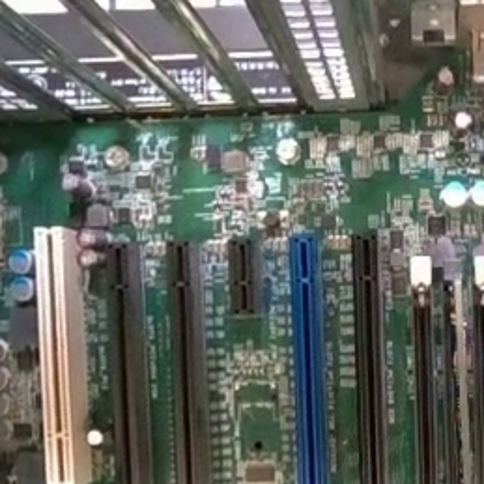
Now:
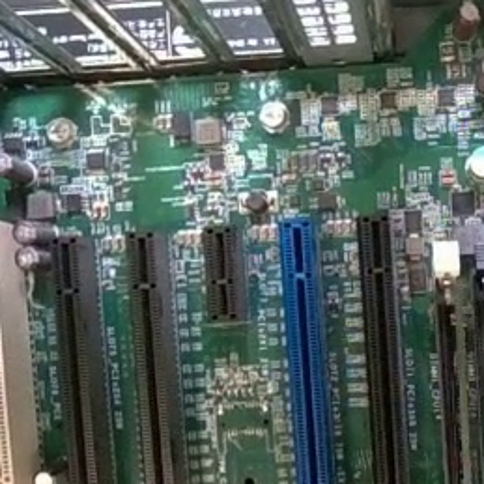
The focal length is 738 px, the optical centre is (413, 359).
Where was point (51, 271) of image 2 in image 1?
[105, 270]
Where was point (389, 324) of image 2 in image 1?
[374, 321]
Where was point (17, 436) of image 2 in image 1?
[74, 401]
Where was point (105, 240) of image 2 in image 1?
[148, 245]
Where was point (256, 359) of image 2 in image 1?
[267, 346]
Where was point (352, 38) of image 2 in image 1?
[351, 93]
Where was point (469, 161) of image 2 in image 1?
[442, 193]
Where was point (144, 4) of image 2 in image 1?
[184, 57]
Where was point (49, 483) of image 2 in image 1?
[99, 439]
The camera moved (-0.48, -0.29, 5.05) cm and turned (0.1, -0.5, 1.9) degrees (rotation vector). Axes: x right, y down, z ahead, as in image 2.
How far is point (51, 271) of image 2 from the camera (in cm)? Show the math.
Same point in image 1: (105, 270)
Lens distortion: small
Corrected for the turn = (105, 270) rotated by (-0.1, 0.5, -1.9) degrees = (110, 282)
Disparity in x = 110 - 51 = 59 px
Pixels from centre = 110 - 413 = -303 px
Depth = (focal length · move right - pixels from centre · move ahead) / disparity = (738 · (-0.48) - (-303) · 5.05) / 59 = (-354.24 - (-1530.15)) / 59 = 1175.91 / 59 = 19.9 cm
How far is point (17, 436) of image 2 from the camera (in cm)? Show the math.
Same point in image 1: (74, 401)
Lens distortion: small
Corrected for the turn = (74, 401) rotated by (-0.1, 0.5, -1.9) degrees = (83, 413)
Disparity in x = 83 - 17 = 66 px
Pixels from centre = 83 - 413 = -330 px
Depth = (focal length · move right - pixels from centre · move ahead) / disparity = (738 · (-0.48) - (-330) · 5.05) / 66 = (-354.24 - (-1666.5)) / 66 = 1312.26 / 66 = 19.9 cm
